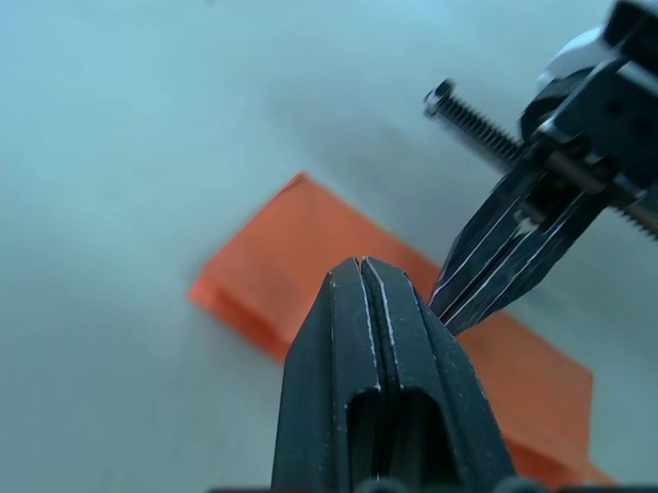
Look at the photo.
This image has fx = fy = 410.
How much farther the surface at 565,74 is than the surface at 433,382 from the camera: 84 mm.
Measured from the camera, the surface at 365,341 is 64 mm away.
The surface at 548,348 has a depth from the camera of 160 mm.
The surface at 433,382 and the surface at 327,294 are 25 mm apart.
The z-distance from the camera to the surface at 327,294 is 77 mm.
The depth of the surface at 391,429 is 61 mm.
